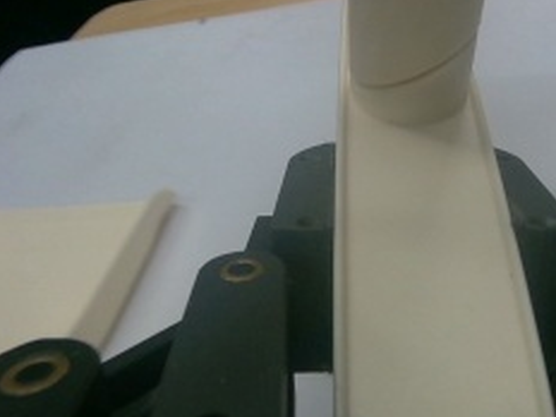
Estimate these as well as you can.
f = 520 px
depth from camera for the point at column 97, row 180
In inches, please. 11.9
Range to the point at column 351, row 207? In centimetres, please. 8.3
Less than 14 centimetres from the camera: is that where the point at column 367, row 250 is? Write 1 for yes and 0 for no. 1
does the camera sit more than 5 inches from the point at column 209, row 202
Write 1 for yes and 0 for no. 1
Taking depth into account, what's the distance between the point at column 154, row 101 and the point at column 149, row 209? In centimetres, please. 12.2
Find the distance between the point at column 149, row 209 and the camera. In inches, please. 9.4
